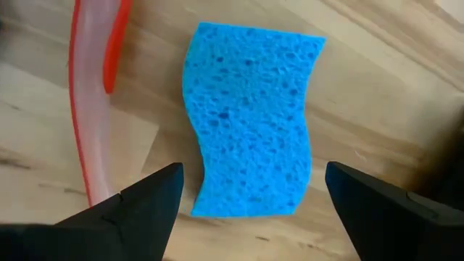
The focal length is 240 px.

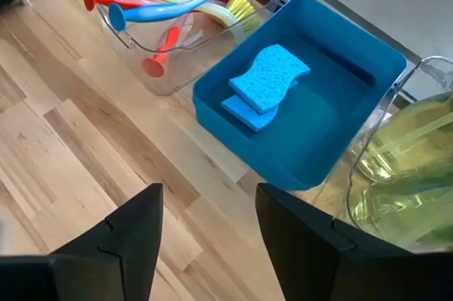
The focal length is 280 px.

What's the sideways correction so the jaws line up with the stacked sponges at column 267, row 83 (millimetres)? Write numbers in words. Right: ninety-eight millimetres
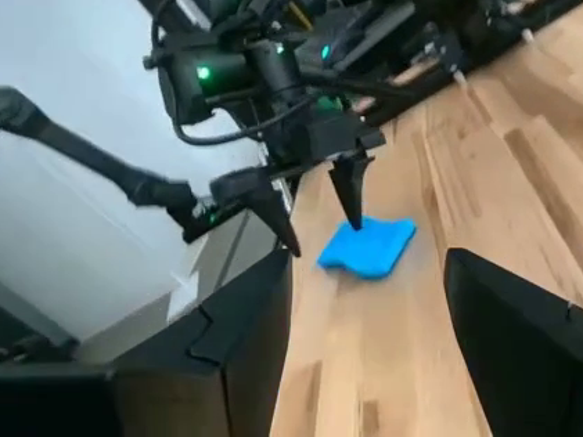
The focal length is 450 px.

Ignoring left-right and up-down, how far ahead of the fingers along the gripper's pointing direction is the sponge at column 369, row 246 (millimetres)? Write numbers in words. Three hundred six millimetres
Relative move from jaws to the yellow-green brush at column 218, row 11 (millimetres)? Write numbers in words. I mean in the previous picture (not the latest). Right: thirty-four millimetres / up: ninety-four millimetres / forward: three hundred fifty millimetres
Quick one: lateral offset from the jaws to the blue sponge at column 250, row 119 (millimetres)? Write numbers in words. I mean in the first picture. Left: three millimetres
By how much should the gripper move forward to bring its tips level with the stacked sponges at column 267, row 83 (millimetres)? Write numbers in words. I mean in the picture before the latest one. Two hundred ninety-four millimetres
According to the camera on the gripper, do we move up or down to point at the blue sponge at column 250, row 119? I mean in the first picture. Up
